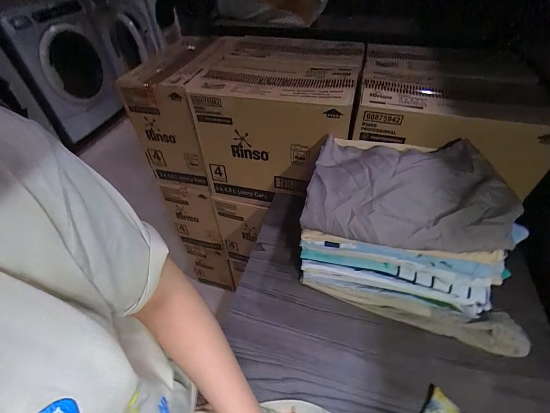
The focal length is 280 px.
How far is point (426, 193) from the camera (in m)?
0.49
